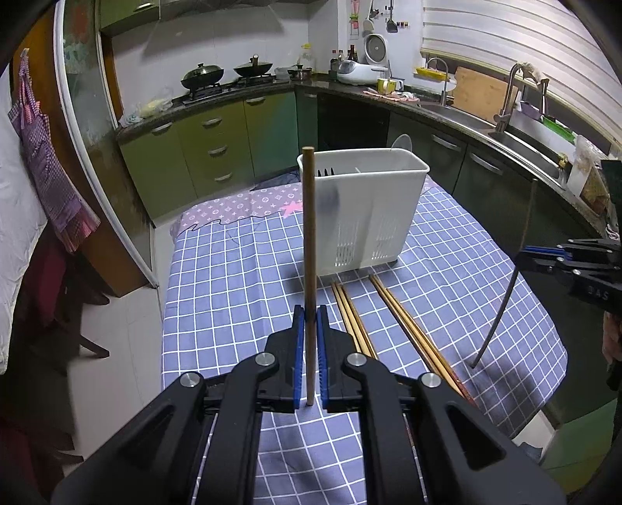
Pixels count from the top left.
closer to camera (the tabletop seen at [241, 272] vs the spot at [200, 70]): The tabletop seen at [241, 272].
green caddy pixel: No green caddy in this image.
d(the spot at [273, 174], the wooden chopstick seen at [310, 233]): 190.2 cm.
